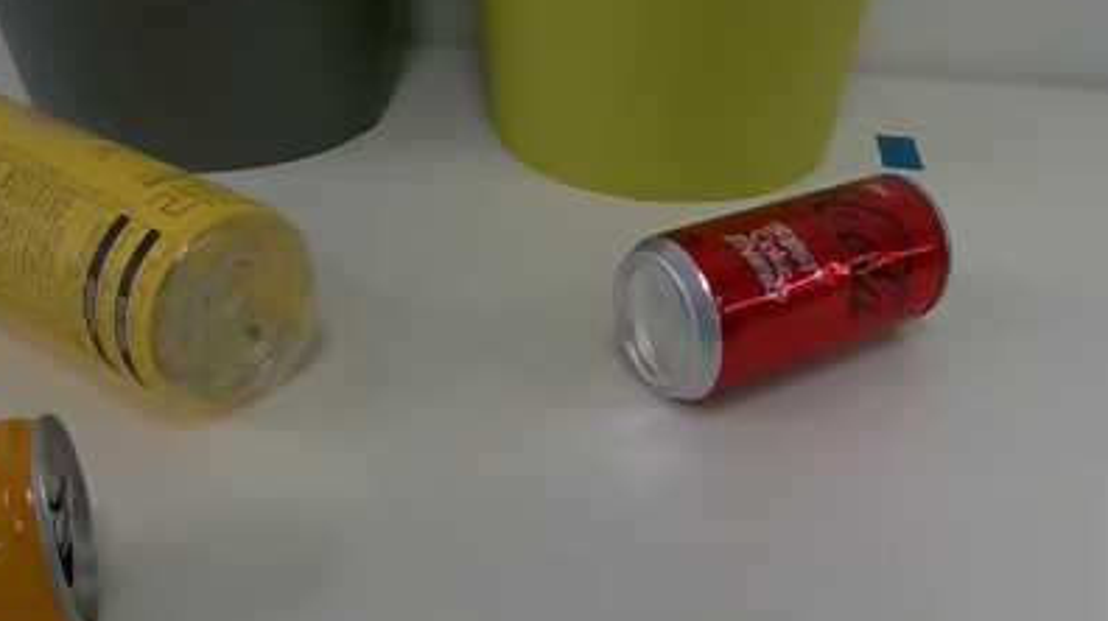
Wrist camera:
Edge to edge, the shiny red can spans 51 mm.
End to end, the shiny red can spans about 115 mm.
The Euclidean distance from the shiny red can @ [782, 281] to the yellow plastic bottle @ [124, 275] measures 186 mm.
